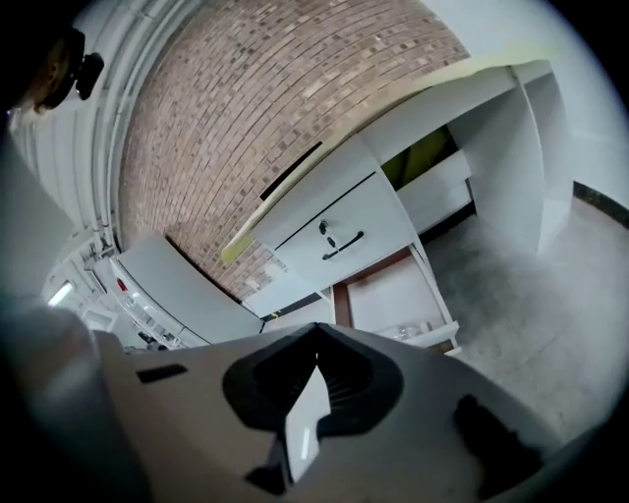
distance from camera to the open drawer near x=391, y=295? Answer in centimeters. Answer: 44.3 centimeters
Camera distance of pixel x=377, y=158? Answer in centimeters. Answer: 25.1 centimeters
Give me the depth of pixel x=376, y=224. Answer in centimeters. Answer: 31.1 centimeters
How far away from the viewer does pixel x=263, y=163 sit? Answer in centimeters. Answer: 75.2 centimeters
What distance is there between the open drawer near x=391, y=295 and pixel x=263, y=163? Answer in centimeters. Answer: 90.2 centimeters
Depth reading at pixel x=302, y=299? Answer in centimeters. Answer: 125.5 centimeters
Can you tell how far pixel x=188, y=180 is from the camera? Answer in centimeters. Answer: 83.0 centimeters
